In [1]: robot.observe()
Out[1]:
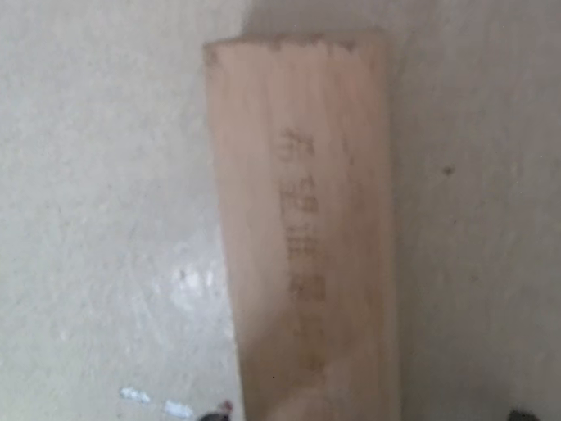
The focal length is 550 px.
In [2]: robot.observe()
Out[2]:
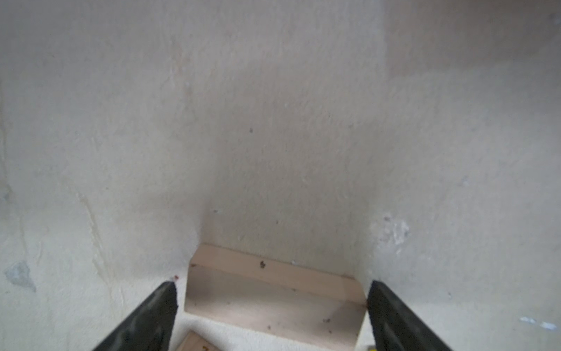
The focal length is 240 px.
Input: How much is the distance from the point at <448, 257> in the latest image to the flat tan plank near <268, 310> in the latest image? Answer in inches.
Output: 3.2
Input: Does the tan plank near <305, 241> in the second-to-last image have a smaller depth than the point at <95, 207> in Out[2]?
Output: yes
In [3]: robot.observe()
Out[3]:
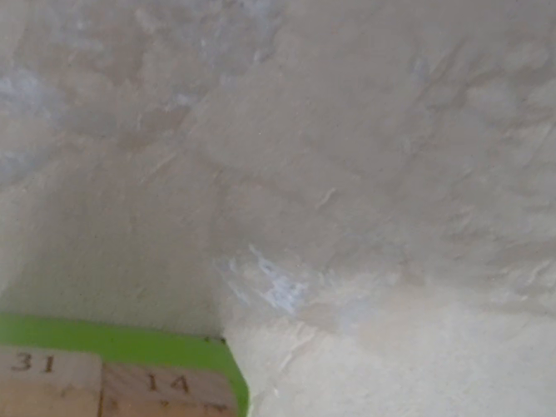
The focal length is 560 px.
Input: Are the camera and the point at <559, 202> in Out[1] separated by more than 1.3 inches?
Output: yes
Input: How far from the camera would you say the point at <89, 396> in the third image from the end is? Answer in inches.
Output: 5.0
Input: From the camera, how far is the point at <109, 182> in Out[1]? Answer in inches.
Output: 4.2
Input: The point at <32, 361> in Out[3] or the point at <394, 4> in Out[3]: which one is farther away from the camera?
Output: point at <394, 4> in Out[3]
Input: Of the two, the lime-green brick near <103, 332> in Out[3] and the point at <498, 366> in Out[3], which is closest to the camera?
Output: lime-green brick near <103, 332> in Out[3]
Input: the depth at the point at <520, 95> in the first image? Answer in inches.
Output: 3.1
